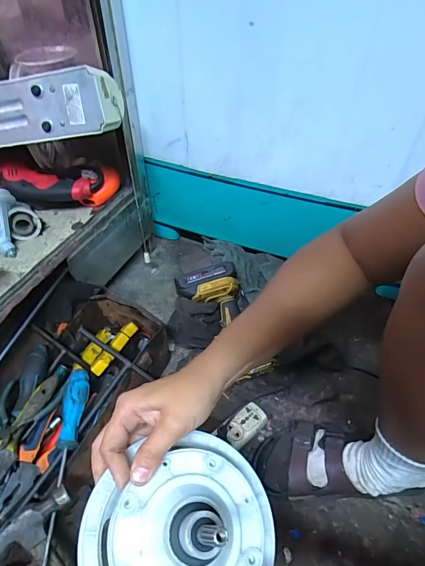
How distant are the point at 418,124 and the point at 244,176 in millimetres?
277

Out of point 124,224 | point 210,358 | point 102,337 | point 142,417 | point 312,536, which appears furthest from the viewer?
point 124,224

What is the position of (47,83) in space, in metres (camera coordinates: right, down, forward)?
(-0.232, -0.277, 0.516)

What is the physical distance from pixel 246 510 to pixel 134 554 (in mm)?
97

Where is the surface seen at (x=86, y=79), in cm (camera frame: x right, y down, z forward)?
(-17.3, -27.6, 50.5)

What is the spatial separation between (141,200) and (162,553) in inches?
25.56

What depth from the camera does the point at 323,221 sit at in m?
0.691

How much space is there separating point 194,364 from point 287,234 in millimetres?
483

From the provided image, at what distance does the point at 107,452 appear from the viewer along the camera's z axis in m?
0.285

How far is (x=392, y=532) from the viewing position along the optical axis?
50.8 cm

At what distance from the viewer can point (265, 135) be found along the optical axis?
24.38 inches

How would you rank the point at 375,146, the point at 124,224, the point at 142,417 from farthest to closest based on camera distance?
the point at 124,224 > the point at 375,146 > the point at 142,417

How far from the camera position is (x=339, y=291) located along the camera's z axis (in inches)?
14.40

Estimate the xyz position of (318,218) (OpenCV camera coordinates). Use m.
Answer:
(0.200, -0.120, 0.690)

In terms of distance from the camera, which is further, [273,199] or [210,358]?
[273,199]

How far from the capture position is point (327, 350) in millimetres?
701

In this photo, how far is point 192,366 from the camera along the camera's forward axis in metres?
0.322

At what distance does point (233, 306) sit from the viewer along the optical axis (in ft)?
2.212

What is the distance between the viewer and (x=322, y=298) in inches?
14.16

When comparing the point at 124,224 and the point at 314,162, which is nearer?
the point at 314,162

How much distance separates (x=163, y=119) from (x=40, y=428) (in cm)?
54.8

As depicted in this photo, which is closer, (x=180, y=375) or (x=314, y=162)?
(x=180, y=375)

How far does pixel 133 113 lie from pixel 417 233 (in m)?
0.518
